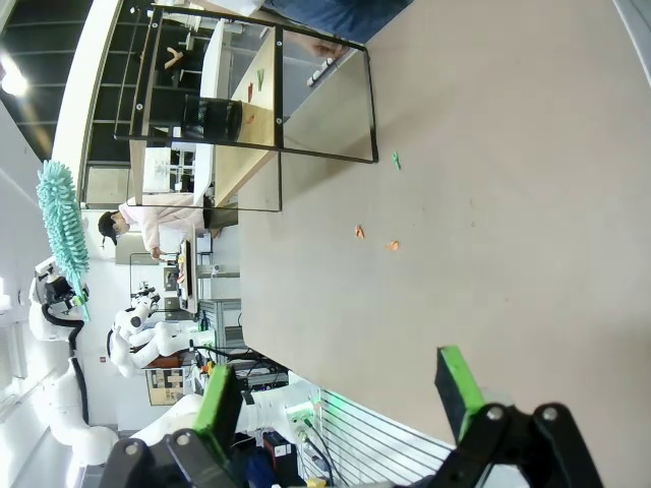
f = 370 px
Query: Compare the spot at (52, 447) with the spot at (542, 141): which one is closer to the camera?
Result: The spot at (542, 141)
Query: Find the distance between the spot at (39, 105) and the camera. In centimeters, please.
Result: Roughly 335.9 centimeters
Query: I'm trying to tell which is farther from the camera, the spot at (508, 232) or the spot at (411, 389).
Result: The spot at (411, 389)
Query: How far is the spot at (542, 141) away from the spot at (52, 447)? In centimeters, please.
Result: Roughly 478.0 centimeters
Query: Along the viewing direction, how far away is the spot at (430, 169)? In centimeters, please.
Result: Roughly 42.7 centimeters
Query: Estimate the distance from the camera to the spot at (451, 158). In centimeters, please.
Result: Roughly 39.6 centimeters
